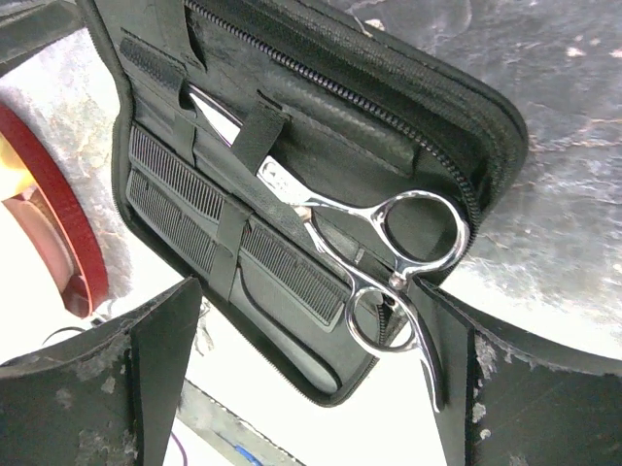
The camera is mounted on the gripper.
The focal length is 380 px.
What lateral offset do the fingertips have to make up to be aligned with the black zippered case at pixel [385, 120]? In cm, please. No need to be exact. 3 cm right
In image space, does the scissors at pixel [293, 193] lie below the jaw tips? no
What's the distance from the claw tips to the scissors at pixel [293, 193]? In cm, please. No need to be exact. 4 cm
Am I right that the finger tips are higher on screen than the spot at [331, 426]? yes
